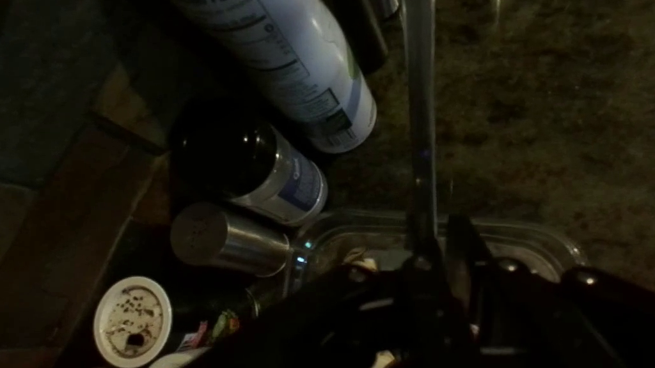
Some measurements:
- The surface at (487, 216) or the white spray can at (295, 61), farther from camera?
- the surface at (487, 216)
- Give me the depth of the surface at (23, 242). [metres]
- 0.184 m
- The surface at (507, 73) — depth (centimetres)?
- 29.1 cm
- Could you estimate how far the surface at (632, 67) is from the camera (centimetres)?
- 27.0 cm
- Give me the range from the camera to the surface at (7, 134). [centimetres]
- 16.3 cm
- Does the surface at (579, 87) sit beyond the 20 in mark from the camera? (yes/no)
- no
